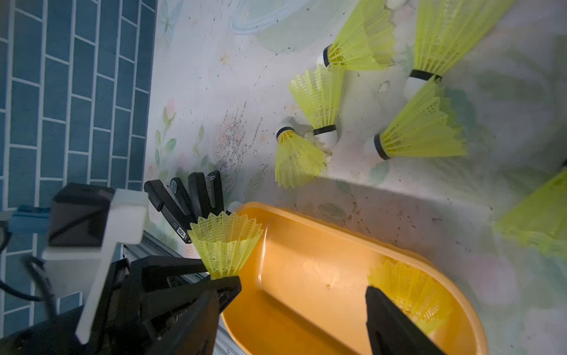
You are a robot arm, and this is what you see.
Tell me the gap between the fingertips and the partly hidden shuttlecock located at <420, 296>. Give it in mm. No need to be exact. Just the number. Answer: 166
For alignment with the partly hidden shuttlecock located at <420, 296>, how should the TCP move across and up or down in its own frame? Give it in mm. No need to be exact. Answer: 127 right, 86 down
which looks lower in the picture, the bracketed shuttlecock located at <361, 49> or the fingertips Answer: the fingertips
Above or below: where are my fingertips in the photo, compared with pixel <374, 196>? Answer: below
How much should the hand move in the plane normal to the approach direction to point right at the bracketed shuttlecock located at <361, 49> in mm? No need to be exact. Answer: 71 right, 109 up
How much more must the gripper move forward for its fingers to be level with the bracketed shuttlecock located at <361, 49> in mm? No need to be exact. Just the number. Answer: 160
